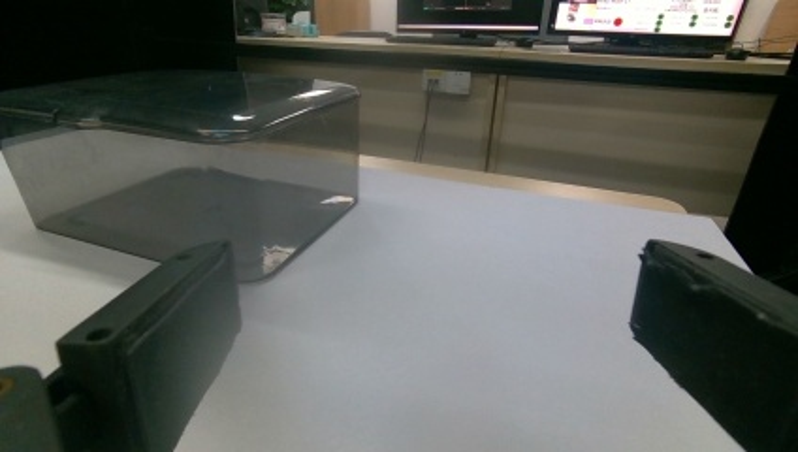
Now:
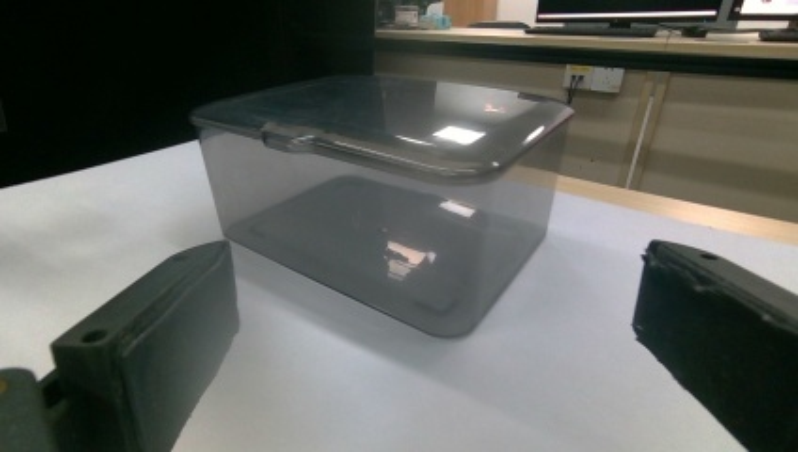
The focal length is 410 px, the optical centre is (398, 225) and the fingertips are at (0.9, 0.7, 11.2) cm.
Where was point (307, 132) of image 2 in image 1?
[95, 110]
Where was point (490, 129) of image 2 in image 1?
[269, 102]
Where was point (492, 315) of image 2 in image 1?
[294, 263]
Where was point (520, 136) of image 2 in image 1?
[295, 108]
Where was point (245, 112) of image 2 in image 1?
[40, 96]
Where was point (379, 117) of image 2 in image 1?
[176, 97]
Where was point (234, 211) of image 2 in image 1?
[48, 204]
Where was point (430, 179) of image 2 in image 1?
[205, 141]
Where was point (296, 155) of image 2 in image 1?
[90, 132]
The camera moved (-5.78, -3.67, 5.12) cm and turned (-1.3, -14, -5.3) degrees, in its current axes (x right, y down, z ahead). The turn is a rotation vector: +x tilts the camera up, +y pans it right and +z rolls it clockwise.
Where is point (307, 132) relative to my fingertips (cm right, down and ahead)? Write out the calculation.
Same point in image 1: (95, 110)
Lens distortion: small
With the camera's turn undone = (95, 110) rotated by (1.3, 14, 5.3) degrees = (237, 95)
Disparity in x = 237 - 307 = -70 px
Pixels from centre = 237 - 398 = -161 px
Depth = (focal length * move right - pixels from centre * move ahead) / disparity = (410 * (-5.78) - (-161) * 5.12) / (-70) = (-2369.8 - (-824.32)) / (-70) = -1545.48 / (-70) = 22.1 cm
Right of the camera = (x - centre x) * depth / focal length = (307 - 398) * 22.1 / 410 = -4.9 cm
Down from the camera = (y - centre y) * depth / focal length = (132 - 225) * 22.1 / 410 = -5.0 cm
Offset = (right, down, depth) - fingertips = (-4.9, -5.0, 22.1) - (0.9, 0.7, 11.2) = (-5.8, -5.7, 10.9) cm
Between the fingers? no
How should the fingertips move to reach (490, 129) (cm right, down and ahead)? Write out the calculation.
Same point in image 1: (269, 102)
Lens distortion: small
With the camera's turn undone = (269, 102) rotated by (1.3, 14, 5.3) degrees = (384, 91)
Disparity in x = 384 - 490 = -106 px
Pixels from centre = 384 - 398 = -14 px
Depth = (focal length * move right - pixels from centre * move ahead) / disparity = (410 * (-5.78) - (-14) * 5.12) / (-106) = (-2369.8 - (-71.68)) / (-106) = -2298.12 / (-106) = 21.7 cm
Right of the camera = (x - centre x) * depth / focal length = (490 - 398) * 21.7 / 410 = 4.9 cm
Down from the camera = (y - centre y) * depth / focal length = (129 - 225) * 21.7 / 410 = -5.1 cm
Offset = (right, down, depth) - fingertips = (4.9, -5.1, 21.7) - (0.9, 0.7, 11.2) = (4.0, -5.8, 10.5) cm
Between the fingers? no
